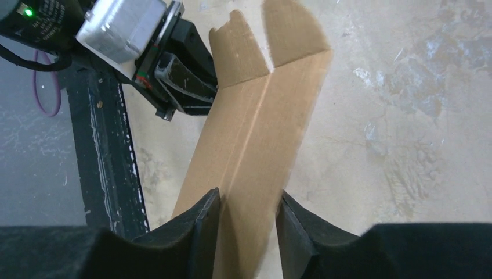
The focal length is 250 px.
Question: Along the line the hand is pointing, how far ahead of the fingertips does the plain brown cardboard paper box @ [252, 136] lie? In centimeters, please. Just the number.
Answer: 2.1

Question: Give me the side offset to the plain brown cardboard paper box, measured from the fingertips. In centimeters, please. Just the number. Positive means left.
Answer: -0.3

